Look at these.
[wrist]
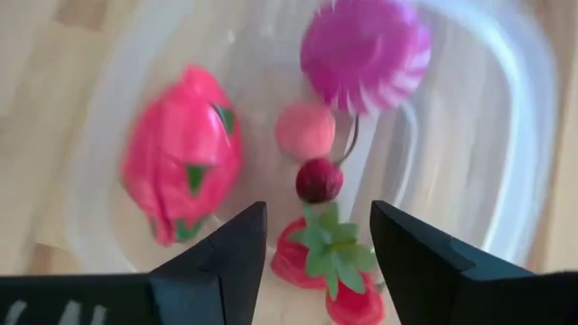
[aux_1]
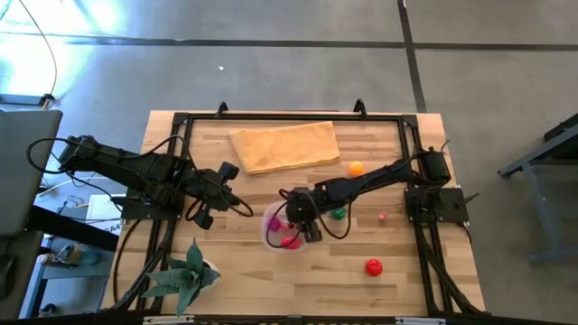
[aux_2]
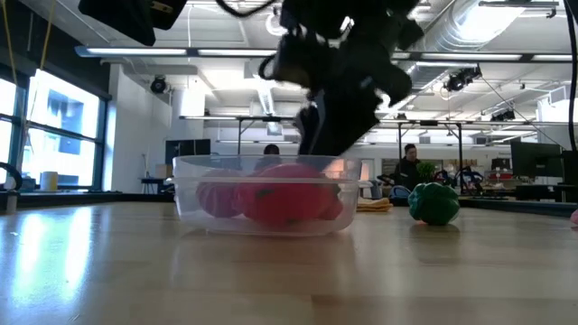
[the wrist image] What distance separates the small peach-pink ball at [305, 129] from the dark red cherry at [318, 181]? 2.8 centimeters.
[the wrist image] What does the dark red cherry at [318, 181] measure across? 2.4 centimeters.
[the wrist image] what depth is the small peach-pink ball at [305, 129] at 14.9 centimeters.
